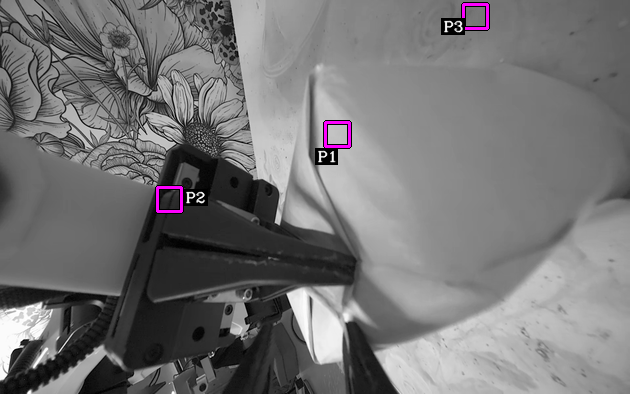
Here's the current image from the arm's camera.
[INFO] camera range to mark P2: 101mm
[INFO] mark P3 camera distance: 137mm
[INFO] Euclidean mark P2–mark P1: 81mm
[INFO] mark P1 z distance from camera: 69mm
